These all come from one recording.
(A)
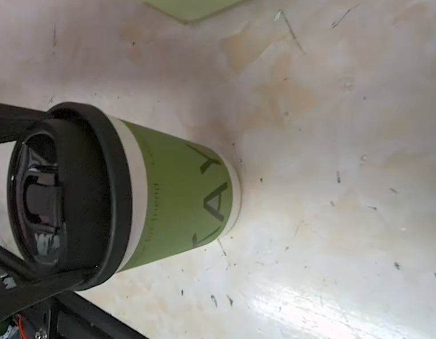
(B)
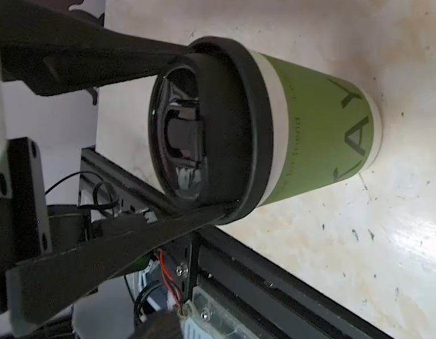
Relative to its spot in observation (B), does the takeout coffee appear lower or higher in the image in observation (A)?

Lower

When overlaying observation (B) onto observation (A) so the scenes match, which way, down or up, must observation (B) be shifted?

Down

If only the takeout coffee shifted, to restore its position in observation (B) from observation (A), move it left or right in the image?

Right

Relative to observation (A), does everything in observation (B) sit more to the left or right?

Right

